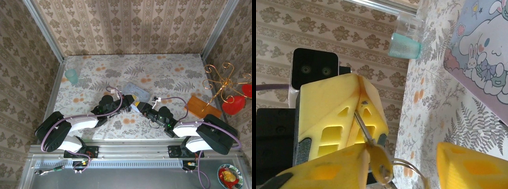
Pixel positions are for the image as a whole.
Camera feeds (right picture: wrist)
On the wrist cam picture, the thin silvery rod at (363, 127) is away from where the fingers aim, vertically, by 0.9 centimeters up.
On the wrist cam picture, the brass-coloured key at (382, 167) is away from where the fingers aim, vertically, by 1.1 centimeters down.
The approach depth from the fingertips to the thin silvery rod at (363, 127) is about 0.8 centimeters.
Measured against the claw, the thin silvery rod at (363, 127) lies left.
